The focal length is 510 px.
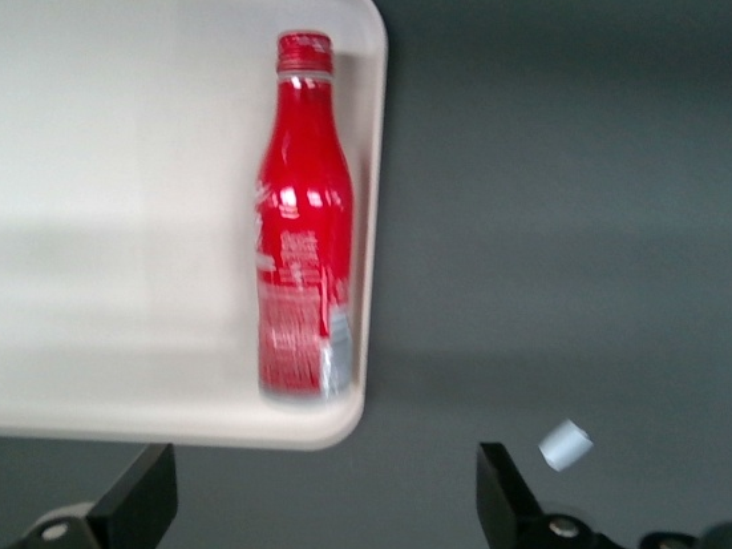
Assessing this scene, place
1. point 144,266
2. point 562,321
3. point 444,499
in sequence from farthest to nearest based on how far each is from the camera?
point 444,499
point 562,321
point 144,266

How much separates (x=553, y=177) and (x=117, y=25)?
259mm

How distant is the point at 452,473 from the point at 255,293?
0.178 m

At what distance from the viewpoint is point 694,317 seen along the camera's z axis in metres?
0.327

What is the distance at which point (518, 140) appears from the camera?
0.980 ft

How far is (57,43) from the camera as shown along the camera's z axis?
27.3 centimetres

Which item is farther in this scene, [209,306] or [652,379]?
[652,379]

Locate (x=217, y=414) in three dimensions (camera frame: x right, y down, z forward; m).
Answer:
(-0.095, 0.089, 0.322)

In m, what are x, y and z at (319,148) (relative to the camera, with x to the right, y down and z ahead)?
(-0.023, -0.063, 0.256)

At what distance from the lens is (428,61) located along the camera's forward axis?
287 mm

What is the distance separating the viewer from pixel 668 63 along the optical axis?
0.964ft

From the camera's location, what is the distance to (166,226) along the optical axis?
0.298 metres

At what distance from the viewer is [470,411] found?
33.4cm

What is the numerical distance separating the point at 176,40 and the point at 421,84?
0.451ft

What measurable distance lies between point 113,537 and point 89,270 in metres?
0.233

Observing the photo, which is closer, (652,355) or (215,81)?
(215,81)

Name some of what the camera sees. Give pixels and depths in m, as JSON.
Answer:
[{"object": "tray", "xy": [81, 223], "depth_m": 0.295}, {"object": "coke bottle", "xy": [303, 223], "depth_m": 0.256}, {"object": "small pale cylinder", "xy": [566, 445], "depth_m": 0.342}]

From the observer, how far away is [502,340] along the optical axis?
0.324 meters
